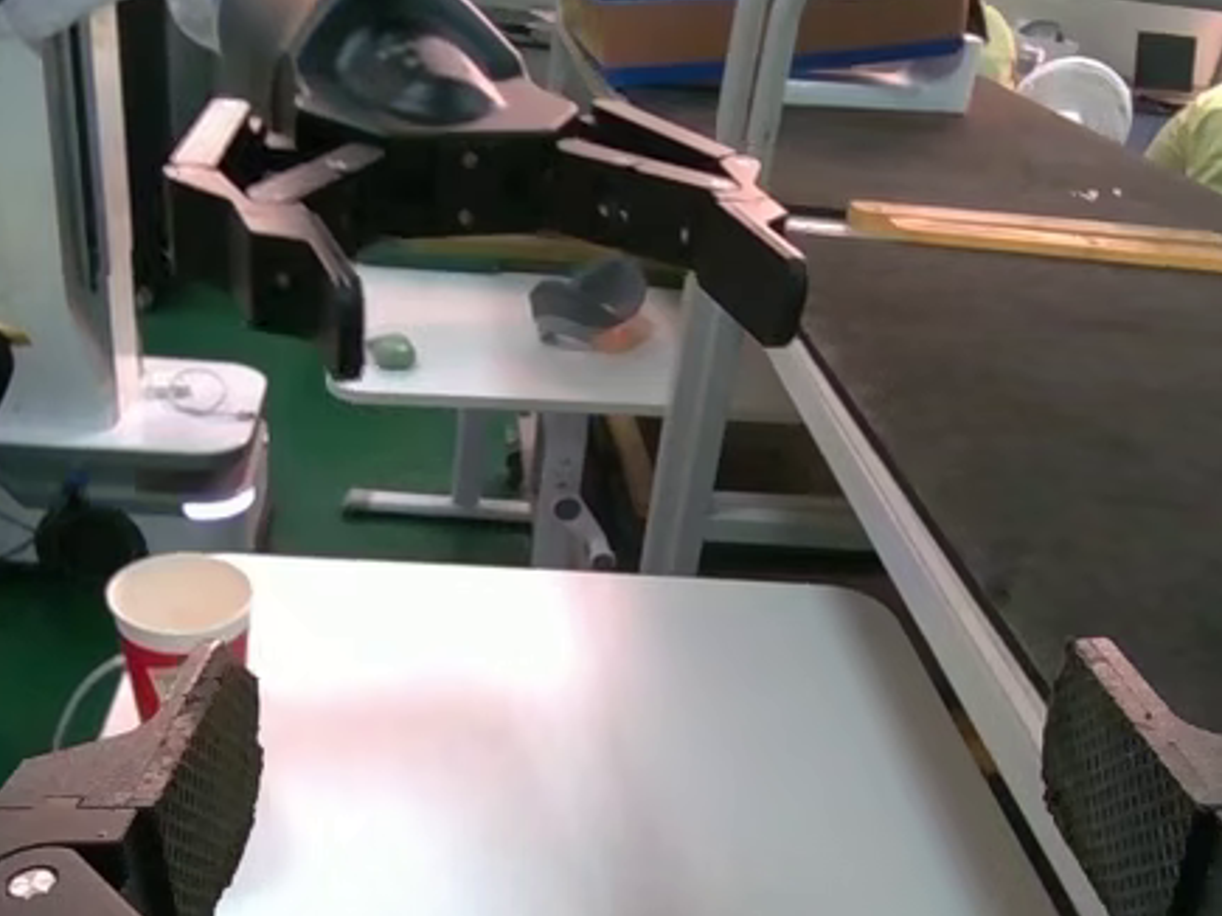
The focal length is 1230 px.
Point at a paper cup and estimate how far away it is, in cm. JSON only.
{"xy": [175, 597], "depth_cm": 77.5}
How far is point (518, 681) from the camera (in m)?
0.902
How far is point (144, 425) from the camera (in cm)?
244.7
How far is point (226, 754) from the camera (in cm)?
13.6
